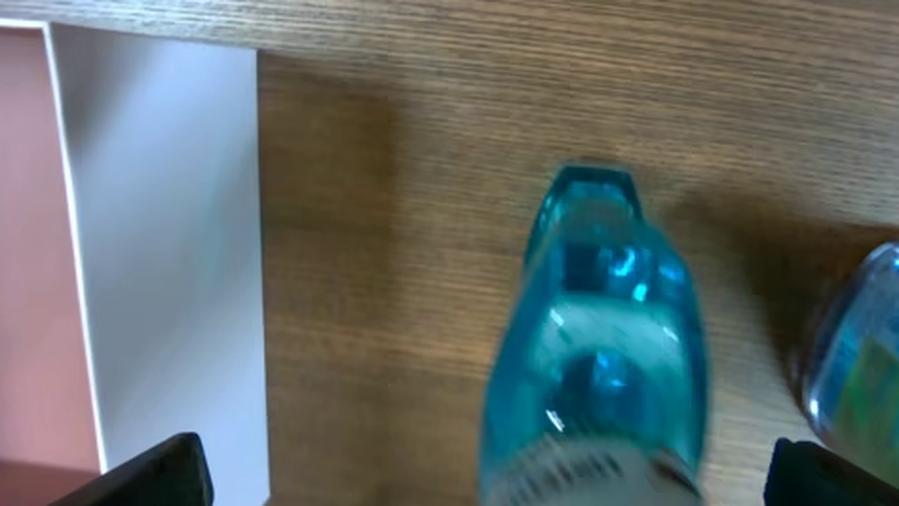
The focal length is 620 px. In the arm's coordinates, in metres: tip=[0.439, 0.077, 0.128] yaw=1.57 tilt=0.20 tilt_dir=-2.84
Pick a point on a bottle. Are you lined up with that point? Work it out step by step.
Bottle: at (603, 356)
Spot straight below the gripper: (502, 466)
Offset right in the picture ≈ 0.014 m
Offset up in the picture ≈ 0.018 m
Picture right, in the arm's axes = (cos(yaw), sin(yaw)) = (cos(1.57), sin(1.57)) = (0.001, 1.000)
Picture up, in the arm's axes = (-sin(yaw), cos(yaw)) = (-1.000, 0.001)
Move = offset right × picture right + offset up × picture up = 0.014 × (0.001, 1.000) + 0.018 × (-1.000, 0.001) = (-0.018, 0.014) m
Target = tip + move = (0.439, 0.077) + (-0.018, 0.014) = (0.421, 0.091) m
Length of the move = √((-0.018)² + 0.014²) = 0.023 m
Lined up (within 0.02 m)? 0.023 ≥ 0.02, so no
